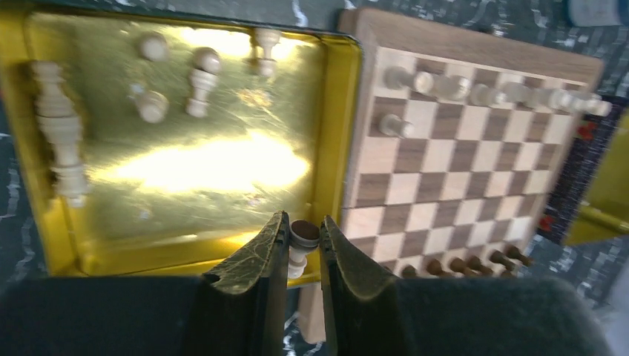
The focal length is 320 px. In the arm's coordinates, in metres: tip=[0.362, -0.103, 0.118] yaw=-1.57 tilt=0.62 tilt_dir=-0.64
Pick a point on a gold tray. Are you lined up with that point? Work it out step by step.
Gold tray: pixel (193, 177)
Where the gripper would land, going straight down: (251, 157)
Gap right in the picture ≈ -0.042 m
Gap up in the picture ≈ -0.009 m
Picture right, in the arm's axes = (cos(yaw), sin(yaw)) = (cos(-1.57), sin(-1.57)) = (0.001, -1.000)
Picture up, in the arm's axes = (-sin(yaw), cos(yaw)) = (1.000, 0.001)
Move = gap right × picture right + gap up × picture up = -0.042 × (0.001, -1.000) + (-0.009) × (1.000, 0.001) = (-0.009, 0.042) m
New position = tip + move = (0.362, -0.103) + (-0.009, 0.042) = (0.353, -0.061) m
Length of the move = √((-0.009)² + 0.042²) = 0.043 m
Lined up (within 0.02 m)? 0.043 ≥ 0.02, so no
